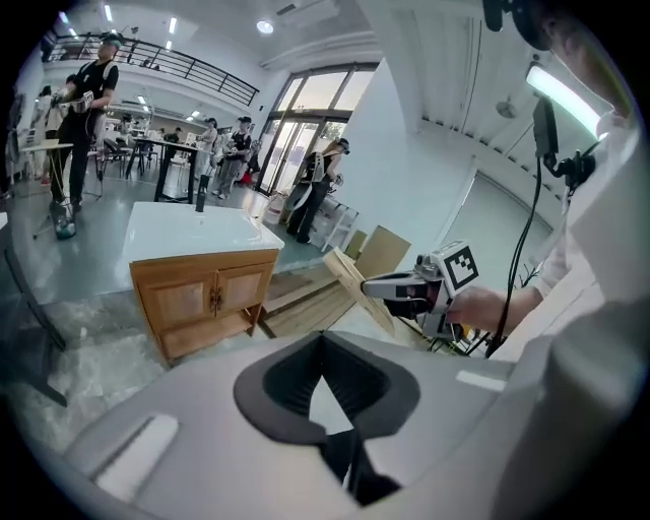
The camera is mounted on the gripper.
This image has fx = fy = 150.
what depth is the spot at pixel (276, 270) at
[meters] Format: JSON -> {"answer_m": 1.45}
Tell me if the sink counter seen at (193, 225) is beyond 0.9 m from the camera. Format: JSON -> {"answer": false}
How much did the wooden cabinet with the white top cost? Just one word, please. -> Unknown
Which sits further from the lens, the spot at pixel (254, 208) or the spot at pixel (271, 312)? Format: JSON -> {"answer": "spot at pixel (254, 208)"}
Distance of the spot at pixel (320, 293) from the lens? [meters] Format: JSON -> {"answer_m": 1.63}
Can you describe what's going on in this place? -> This is a bright, high-ceilinged indoor space with white walls, where several people are standing around, some of them holding handheld devices. A wooden cabinet with a white top stands in the middle, with wooden boards beside it and tables further back. On the right, someone's hand holds a gripper-like device with a black-and-white square marker on it.
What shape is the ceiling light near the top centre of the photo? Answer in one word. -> Round
